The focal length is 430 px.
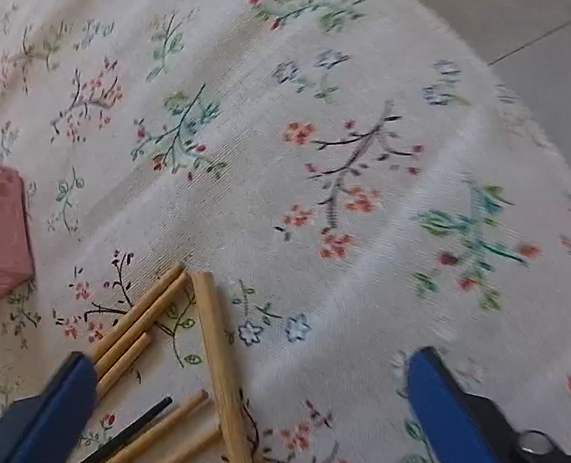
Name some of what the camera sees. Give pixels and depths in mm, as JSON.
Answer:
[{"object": "tabletop", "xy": [330, 96], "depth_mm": 159}, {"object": "loose chopsticks", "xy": [135, 451], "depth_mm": 157}]

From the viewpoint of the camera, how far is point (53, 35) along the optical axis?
231 millimetres

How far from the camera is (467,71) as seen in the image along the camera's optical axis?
0.145 metres

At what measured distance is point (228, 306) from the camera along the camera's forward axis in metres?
0.158

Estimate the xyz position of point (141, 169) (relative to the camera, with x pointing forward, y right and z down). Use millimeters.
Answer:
(185, -65, -28)

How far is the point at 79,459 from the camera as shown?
0.551 feet

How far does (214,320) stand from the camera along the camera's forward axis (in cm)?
15.4

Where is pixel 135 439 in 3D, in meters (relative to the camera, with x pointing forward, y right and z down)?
(0.160, -0.063, 0.089)

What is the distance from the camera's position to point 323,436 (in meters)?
0.137

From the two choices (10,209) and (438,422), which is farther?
(10,209)

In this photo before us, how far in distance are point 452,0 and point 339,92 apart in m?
0.390

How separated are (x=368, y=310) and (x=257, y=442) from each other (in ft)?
0.209

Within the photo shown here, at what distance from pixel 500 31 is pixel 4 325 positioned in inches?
20.76

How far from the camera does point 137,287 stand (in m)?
0.171

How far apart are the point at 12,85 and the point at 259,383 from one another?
0.250m

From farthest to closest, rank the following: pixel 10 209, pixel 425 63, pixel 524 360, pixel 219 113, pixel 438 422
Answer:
1. pixel 10 209
2. pixel 219 113
3. pixel 425 63
4. pixel 524 360
5. pixel 438 422

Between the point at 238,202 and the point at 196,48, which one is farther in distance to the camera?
the point at 196,48

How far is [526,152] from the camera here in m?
0.133
